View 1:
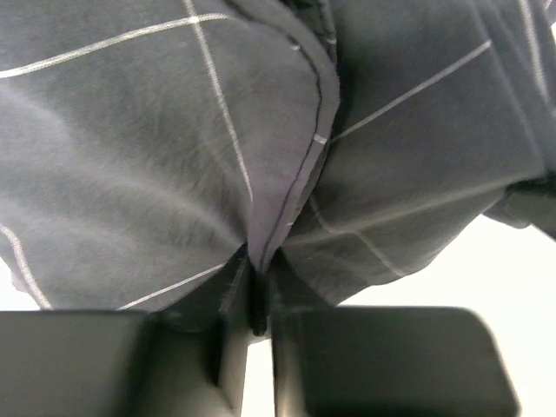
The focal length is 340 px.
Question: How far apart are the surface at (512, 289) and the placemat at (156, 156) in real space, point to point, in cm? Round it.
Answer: about 17 centimeters

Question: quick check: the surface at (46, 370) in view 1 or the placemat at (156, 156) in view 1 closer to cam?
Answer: the surface at (46, 370) in view 1

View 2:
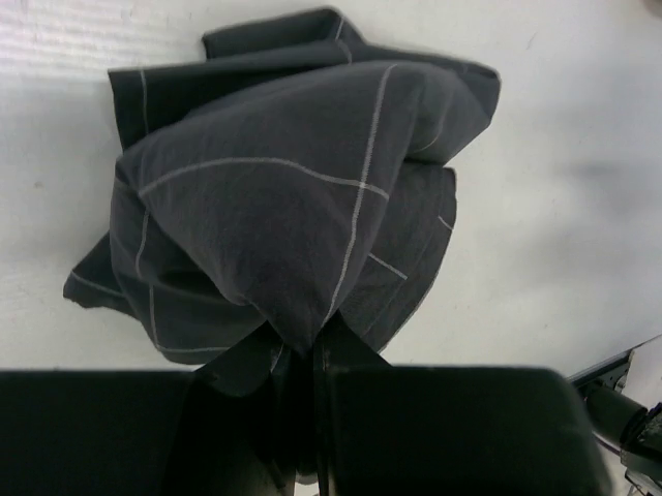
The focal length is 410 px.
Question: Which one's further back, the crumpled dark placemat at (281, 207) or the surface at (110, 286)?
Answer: the surface at (110, 286)

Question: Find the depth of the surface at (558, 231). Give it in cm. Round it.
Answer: about 40 centimeters

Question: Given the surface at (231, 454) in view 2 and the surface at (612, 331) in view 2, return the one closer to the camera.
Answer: the surface at (231, 454) in view 2

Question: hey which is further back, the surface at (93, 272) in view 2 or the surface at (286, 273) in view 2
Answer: the surface at (93, 272) in view 2

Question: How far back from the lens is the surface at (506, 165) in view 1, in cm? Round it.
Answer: about 9 centimeters

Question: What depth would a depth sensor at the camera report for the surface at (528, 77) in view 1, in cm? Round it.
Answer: about 8 centimeters

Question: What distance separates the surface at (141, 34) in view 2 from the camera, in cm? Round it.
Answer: about 18 centimeters

